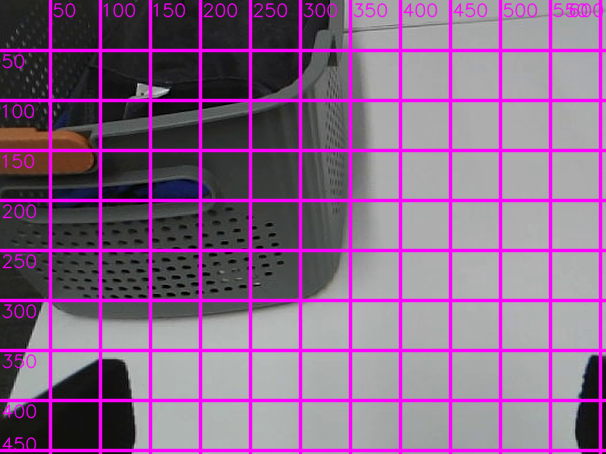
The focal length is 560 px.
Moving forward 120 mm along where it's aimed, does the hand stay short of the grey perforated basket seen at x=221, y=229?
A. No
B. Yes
B. Yes
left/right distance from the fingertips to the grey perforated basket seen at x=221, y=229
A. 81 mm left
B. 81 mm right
A. 81 mm left
